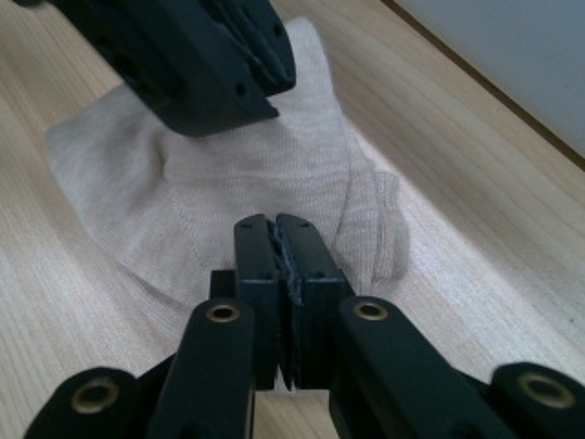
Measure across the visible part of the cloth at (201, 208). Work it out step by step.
True span ≈ 7.8 cm
Edges: (101, 246), (358, 150)
Apparent span = √((358 − 101)² + (246 − 150)²) = 274 px
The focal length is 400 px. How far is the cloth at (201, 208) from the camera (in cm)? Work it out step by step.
Depth = focal length × true span ÷ apparent span = 400 × 7.8 ÷ 274 = 11.4 cm
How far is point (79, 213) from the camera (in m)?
0.126
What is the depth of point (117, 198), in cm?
11.6
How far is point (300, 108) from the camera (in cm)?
10.9
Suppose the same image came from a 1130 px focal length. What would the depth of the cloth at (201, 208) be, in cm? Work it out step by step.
Depth = focal length × true span ÷ apparent span = 1130 × 7.8 ÷ 274 = 32.2 cm
